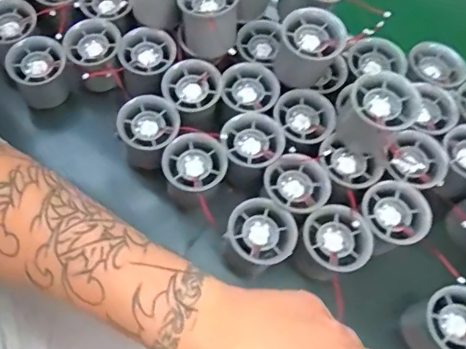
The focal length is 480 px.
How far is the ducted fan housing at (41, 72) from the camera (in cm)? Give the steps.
Edge pixels: (37, 35), (37, 110)
Actual size ≈ 7.7 cm
Size in the image = 110 − 35 = 75 px
Distance from the camera = focal length × actual size ÷ size in the image = 480 × 7.7 ÷ 75 = 49.3 cm
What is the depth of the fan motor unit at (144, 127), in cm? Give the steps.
Edge pixels: (148, 94), (148, 170)
Actual size ≈ 7.5 cm
Size in the image = 170 − 94 = 76 px
Distance from the camera = focal length × actual size ÷ size in the image = 480 × 7.5 ÷ 76 = 47.4 cm
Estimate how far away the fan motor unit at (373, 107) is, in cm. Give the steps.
Edge pixels: (339, 112), (420, 112)
Actual size ≈ 7.2 cm
Size in the image = 420 − 339 = 81 px
Distance from the camera = focal length × actual size ÷ size in the image = 480 × 7.2 ÷ 81 = 42.7 cm
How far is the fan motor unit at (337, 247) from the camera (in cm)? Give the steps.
Edge pixels: (294, 251), (373, 251)
Actual size ≈ 6.9 cm
Size in the image = 373 − 294 = 79 px
Distance from the camera = focal length × actual size ÷ size in the image = 480 × 6.9 ÷ 79 = 41.9 cm
